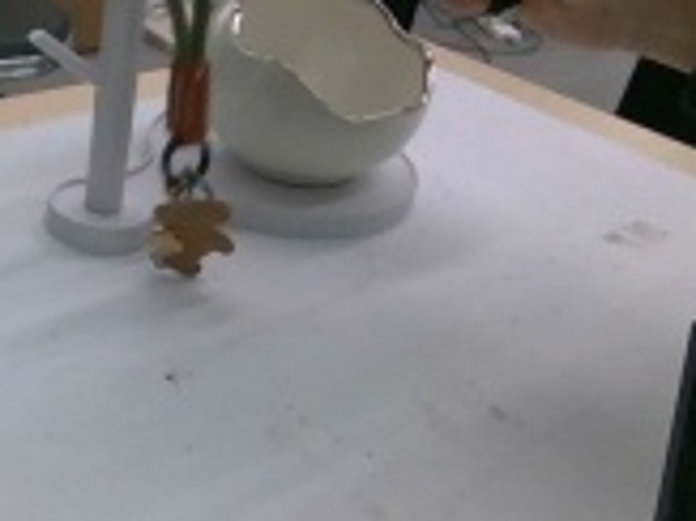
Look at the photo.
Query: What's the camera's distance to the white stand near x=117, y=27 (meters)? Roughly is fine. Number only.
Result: 0.43
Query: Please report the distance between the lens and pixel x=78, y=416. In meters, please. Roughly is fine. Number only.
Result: 0.36
